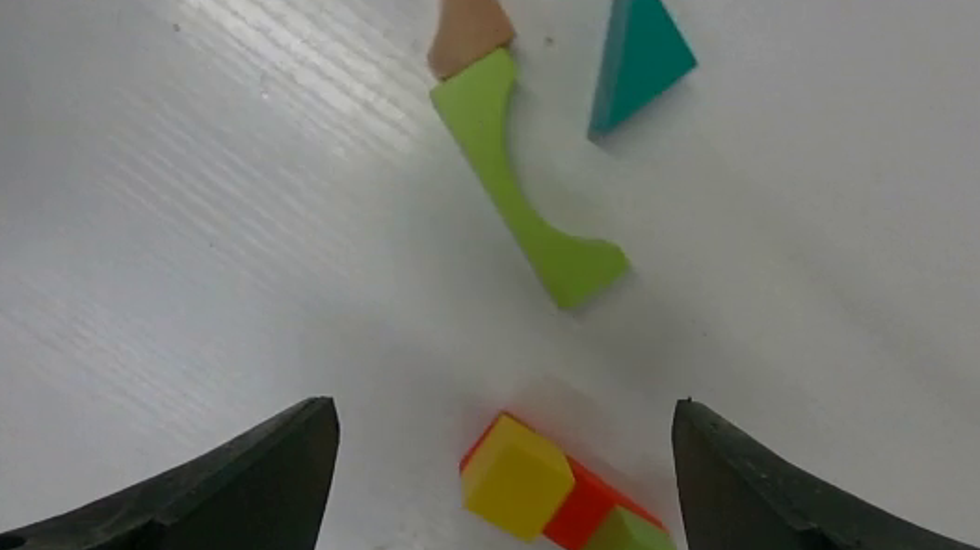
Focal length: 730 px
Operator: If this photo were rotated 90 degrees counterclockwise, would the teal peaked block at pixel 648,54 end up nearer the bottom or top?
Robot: top
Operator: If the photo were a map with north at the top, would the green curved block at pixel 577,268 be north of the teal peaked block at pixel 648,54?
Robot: no
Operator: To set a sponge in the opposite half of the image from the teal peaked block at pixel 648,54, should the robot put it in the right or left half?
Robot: left
